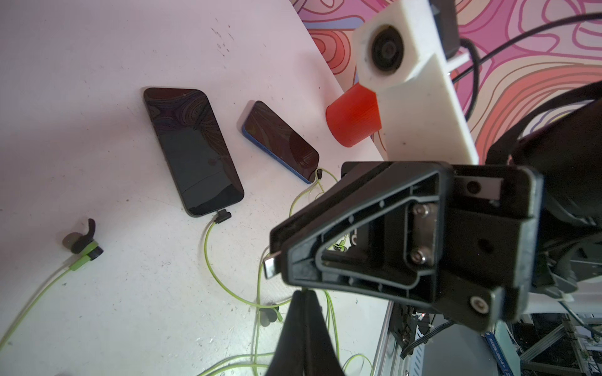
What's the black phone at x=182, y=118's width? Report lengths in cm. A rough figure will do. Just the number.
=> 7
The black phone at x=182, y=118, length end to end? Report lengths in cm. A rough figure will do. Just the number.
=> 15
